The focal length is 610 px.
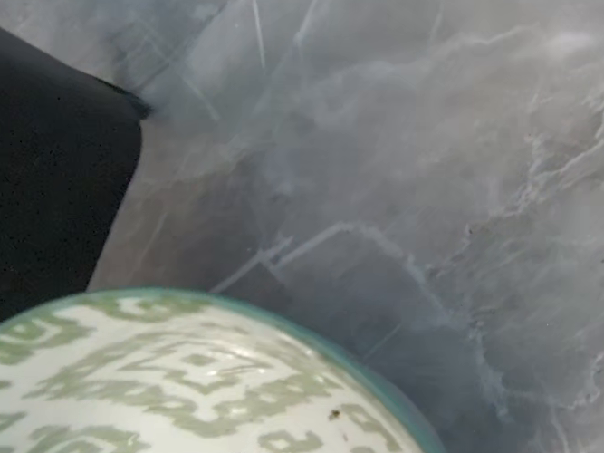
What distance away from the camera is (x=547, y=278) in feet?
0.438

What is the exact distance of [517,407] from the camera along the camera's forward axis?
0.136 meters

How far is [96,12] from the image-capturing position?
0.182 m

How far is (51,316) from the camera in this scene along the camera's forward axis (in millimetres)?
119

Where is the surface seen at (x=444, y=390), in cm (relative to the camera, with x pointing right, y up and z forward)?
(3.4, -3.7, 14.3)

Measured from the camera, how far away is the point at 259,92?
163mm

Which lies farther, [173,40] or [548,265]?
[173,40]

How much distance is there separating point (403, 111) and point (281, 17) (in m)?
0.038

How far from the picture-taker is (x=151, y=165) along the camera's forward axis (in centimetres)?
17.5

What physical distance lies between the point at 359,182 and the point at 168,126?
5.1 centimetres

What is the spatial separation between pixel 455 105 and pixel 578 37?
3.2cm

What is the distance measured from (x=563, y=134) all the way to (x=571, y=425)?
0.211 ft

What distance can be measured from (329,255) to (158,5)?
0.240 ft

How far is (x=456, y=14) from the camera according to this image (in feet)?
0.472

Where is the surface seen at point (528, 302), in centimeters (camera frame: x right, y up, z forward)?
(5.3, -1.6, 13.5)

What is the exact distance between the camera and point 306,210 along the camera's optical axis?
15.8cm

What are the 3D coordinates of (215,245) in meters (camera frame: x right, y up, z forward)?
(-0.019, -0.005, 0.168)

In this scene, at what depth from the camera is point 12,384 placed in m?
0.125

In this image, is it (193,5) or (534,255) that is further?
(193,5)

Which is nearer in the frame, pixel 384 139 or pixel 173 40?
pixel 384 139
